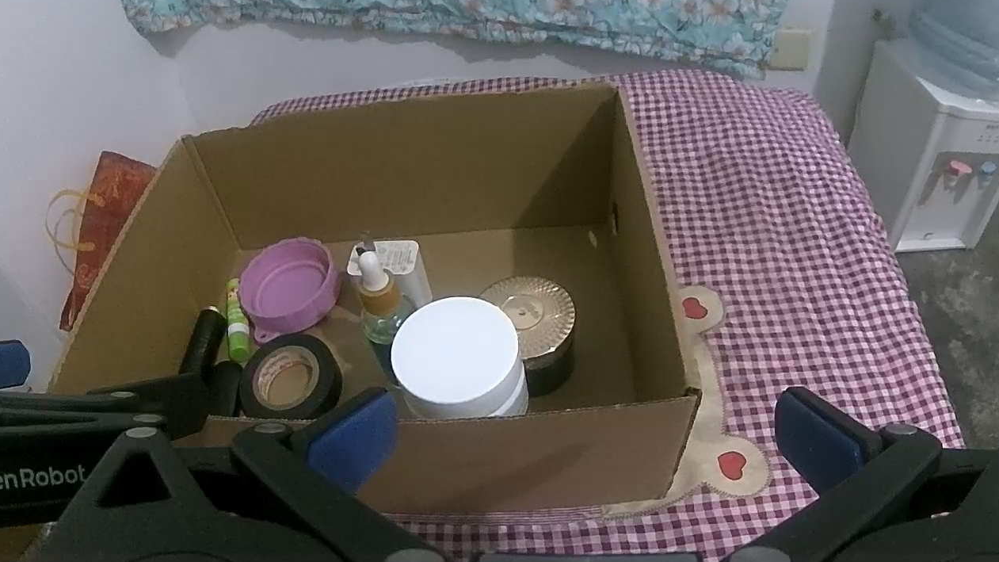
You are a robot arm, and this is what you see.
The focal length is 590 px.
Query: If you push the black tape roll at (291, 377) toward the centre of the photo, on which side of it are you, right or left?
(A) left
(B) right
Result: (A)
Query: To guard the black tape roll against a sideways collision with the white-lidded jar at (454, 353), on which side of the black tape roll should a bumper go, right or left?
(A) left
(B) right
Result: (B)
